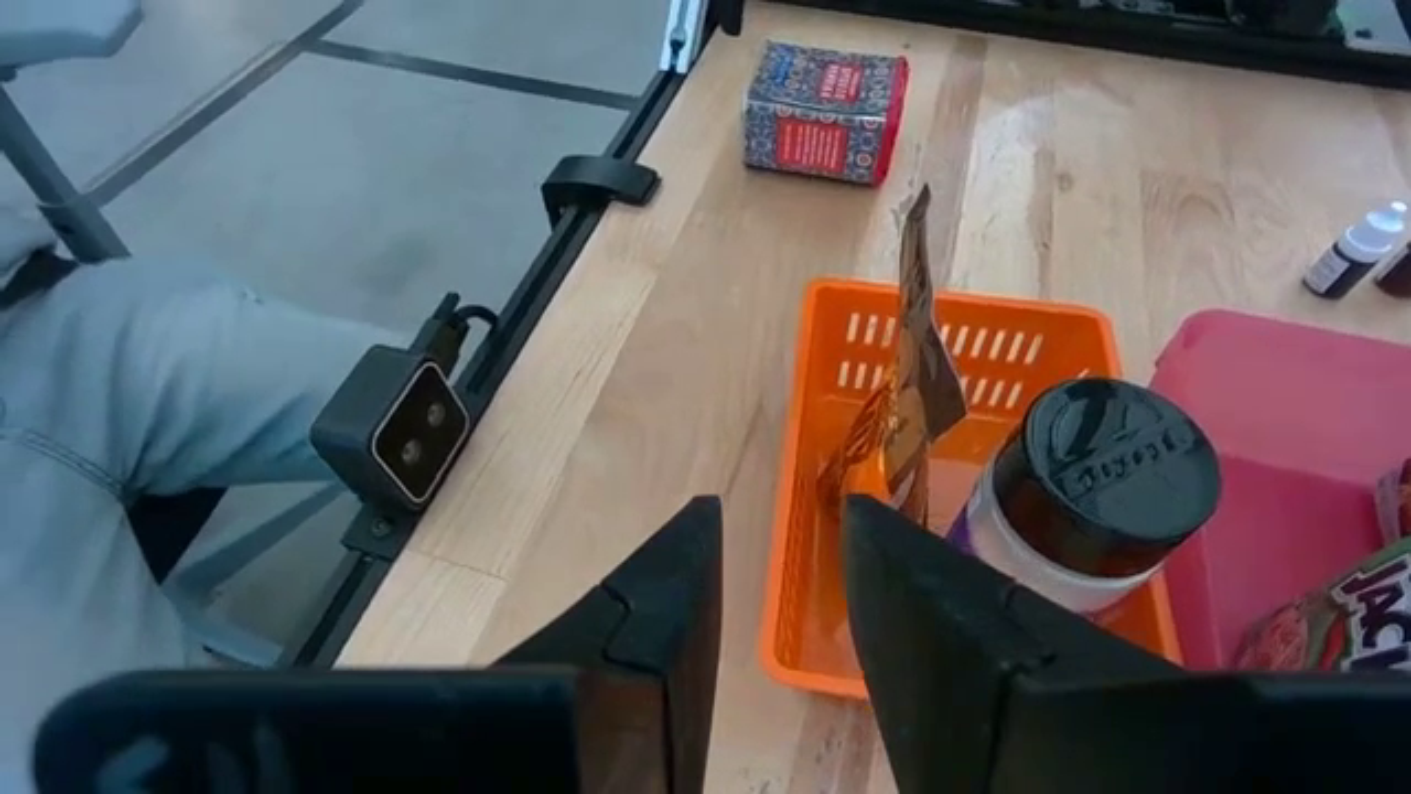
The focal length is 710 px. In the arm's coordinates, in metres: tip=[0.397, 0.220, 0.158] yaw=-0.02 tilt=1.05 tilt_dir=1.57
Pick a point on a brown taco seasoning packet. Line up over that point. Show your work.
Brown taco seasoning packet: pixel (913, 409)
Where the gripper would land: (763, 761)
Offset right in the image ≈ 0.039 m
Offset up in the image ≈ 0.058 m
Image right, in the arm's axes = (cos(yaw), sin(yaw)) = (cos(-0.02), sin(-0.02)) = (1.000, -0.020)
Image up, in the arm's axes = (-sin(yaw), cos(yaw)) = (0.020, 1.000)
Move = offset right × image right + offset up × image up = 0.039 × (1.000, -0.020) + 0.058 × (0.020, 1.000) = (0.040, 0.057) m
Target = tip + move = (0.397, 0.220) + (0.040, 0.057) = (0.437, 0.277) m
Length of the move = √(0.040² + 0.057²) = 0.070 m
Lined up before the move (within 0.02 m)? 0.070 ≥ 0.02, so no
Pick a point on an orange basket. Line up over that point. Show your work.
Orange basket: pixel (1026, 342)
Where the gripper would land: (763, 761)
Offset right in the image ≈ 0.105 m
Offset up in the image ≈ 0.134 m
Image right, in the arm's axes = (cos(yaw), sin(yaw)) = (cos(-0.02), sin(-0.02)) = (1.000, -0.020)
Image up, in the arm's axes = (-sin(yaw), cos(yaw)) = (0.020, 1.000)
Move = offset right × image right + offset up × image up = 0.105 × (1.000, -0.020) + 0.134 × (0.020, 1.000) = (0.108, 0.132) m
Target = tip + move = (0.397, 0.220) + (0.108, 0.132) = (0.505, 0.352) m
Length of the move = √(0.108² + 0.132²) = 0.171 m
Lined up before the move (within 0.02 m)? 0.171 ≥ 0.02, so no
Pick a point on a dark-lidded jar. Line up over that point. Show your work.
Dark-lidded jar: pixel (1094, 495)
Where the gripper would land: (763, 761)
Offset right in the image ≈ 0.070 m
Offset up in the image ≈ 0.024 m
Image right, in the arm's axes = (cos(yaw), sin(yaw)) = (cos(-0.02), sin(-0.02)) = (1.000, -0.020)
Image up, in the arm's axes = (-sin(yaw), cos(yaw)) = (0.020, 1.000)
Move = offset right × image right + offset up × image up = 0.070 × (1.000, -0.020) + 0.024 × (0.020, 1.000) = (0.070, 0.023) m
Target = tip + move = (0.397, 0.220) + (0.070, 0.023) = (0.467, 0.243) m
Length of the move = √(0.070² + 0.023²) = 0.074 m
Lined up before the move (within 0.02 m)? 0.074 ≥ 0.02, so no
